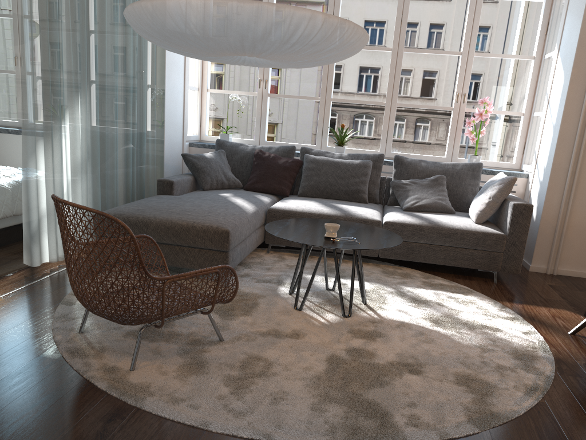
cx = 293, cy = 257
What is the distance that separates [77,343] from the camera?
240 cm

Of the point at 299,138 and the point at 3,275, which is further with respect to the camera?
the point at 299,138

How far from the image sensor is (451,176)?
4.69 meters

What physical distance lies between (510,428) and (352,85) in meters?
60.2

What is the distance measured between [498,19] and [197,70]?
41959 millimetres

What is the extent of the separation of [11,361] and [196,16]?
5.97 ft

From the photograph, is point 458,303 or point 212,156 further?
point 212,156

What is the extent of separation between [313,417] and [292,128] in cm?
6083

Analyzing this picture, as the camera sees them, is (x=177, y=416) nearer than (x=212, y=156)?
Yes

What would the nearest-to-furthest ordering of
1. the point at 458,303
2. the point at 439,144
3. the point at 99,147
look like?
the point at 458,303 → the point at 99,147 → the point at 439,144

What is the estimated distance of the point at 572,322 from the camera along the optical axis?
3273 millimetres

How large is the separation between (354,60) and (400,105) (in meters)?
56.7

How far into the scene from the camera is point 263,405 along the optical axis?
2012 mm

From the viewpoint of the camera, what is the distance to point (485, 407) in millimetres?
2137

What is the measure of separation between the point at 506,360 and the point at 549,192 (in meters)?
2.30

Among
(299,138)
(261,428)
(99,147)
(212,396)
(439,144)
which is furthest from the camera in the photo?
(299,138)

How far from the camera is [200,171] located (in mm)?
4656

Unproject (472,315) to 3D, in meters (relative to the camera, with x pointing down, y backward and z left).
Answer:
(0.36, -3.22, -1.14)

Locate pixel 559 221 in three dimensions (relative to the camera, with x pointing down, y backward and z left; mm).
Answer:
(-313, -4323, -2275)

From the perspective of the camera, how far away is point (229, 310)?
2965 millimetres

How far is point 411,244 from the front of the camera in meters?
4.06

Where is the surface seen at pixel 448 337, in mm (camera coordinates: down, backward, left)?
(446, -2835, -874)

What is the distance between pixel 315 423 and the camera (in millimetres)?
1922
